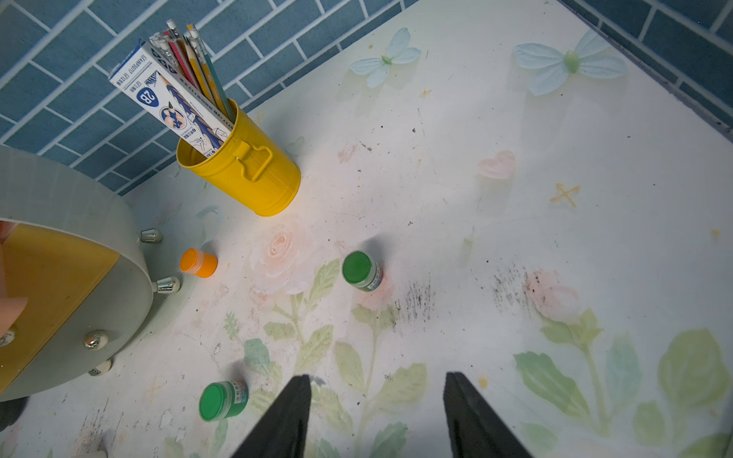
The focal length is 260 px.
### Do you need to move left to be aligned with the yellow bucket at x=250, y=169?
[A] No [B] Yes
[B] Yes

### Is the pencil box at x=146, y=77 on the left or right of the gripper as seen in the photo?
[A] left [B] right
[A] left

### What horizontal-and-vertical displacement aligns the gripper with the green-lidded can at x=225, y=396?
[A] 0.15 m left, 0.17 m down [B] 0.15 m right, 0.17 m up [C] 0.15 m right, 0.17 m down [D] 0.15 m left, 0.17 m up
[A] 0.15 m left, 0.17 m down

### What's the along-axis gap between the gripper tips and the yellow bucket?
[A] 0.43 m [B] 0.25 m
[B] 0.25 m

### Going by the picture from the wrist, should the gripper shift up or shift down to point at the pencil box?
[A] up [B] down
[A] up

### How deep is the pencil box relative to the fingertips, in the gripper's pointing direction?
[A] 0.22 m [B] 0.40 m [C] 0.07 m [D] 0.12 m
[A] 0.22 m

